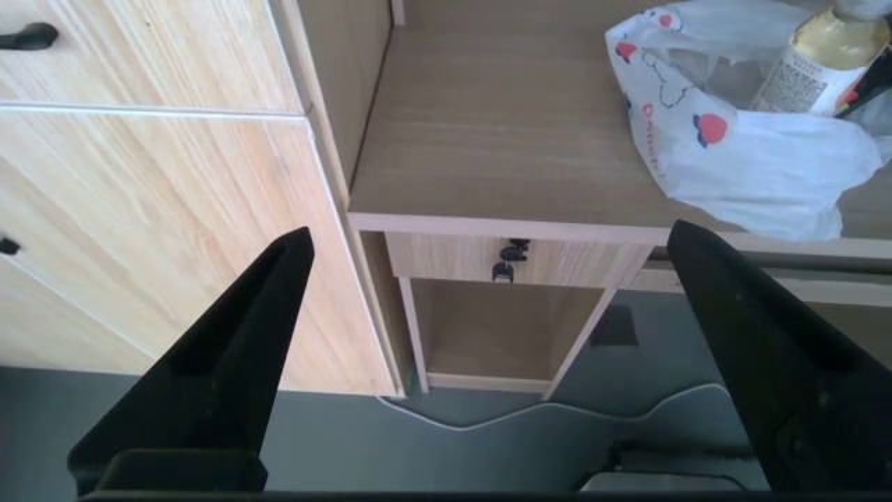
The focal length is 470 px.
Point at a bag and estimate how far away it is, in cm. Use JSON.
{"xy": [763, 168], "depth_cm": 39.0}
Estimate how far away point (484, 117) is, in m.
0.53
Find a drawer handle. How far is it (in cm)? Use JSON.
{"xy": [38, 34], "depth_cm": 31.1}
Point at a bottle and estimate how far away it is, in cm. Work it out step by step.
Position in the image: (841, 39)
Endpoints: (794, 35), (858, 80)
Apparent size = sqrt((858 - 794)^2 + (80 - 35)^2) = 78 px
Actual size: about 6.5 cm
Distance = focal length * actual size / apparent size = 470 * 6.5 / 78 = 39.2 cm
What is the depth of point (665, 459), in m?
0.99
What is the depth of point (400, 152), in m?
0.50
